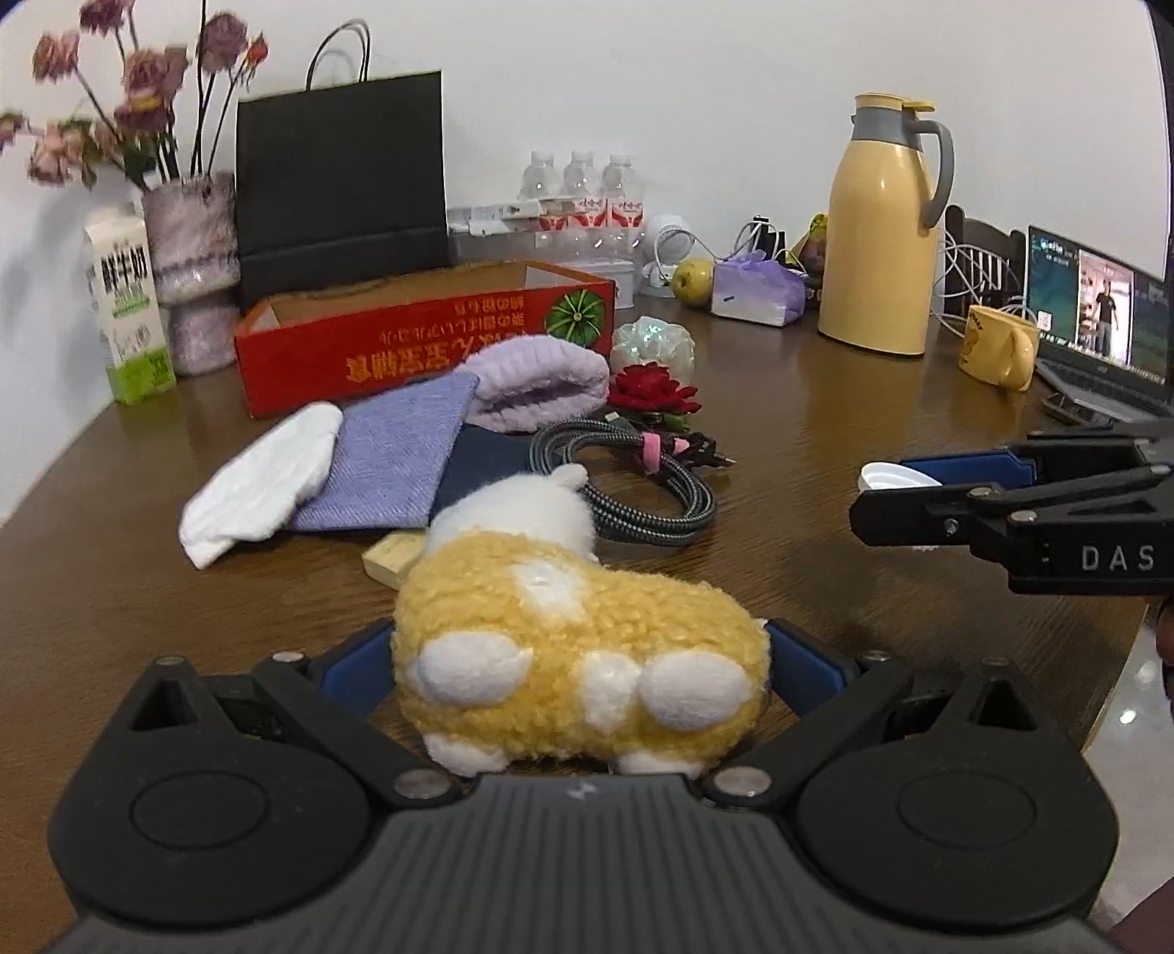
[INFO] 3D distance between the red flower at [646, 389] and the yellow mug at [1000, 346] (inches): 17.6
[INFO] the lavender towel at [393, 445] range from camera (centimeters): 25.3
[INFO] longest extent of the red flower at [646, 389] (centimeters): 5.6
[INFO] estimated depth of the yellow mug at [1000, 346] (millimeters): 457
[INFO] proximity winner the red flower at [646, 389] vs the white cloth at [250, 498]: white cloth
